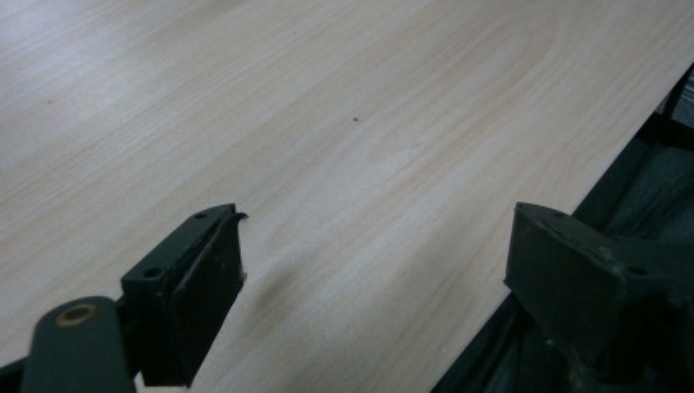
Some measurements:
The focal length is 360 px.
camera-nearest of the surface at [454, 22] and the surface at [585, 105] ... the surface at [585, 105]
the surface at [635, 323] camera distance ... 0.061 meters
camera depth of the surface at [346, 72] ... 0.161 meters
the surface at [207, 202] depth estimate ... 0.134 meters
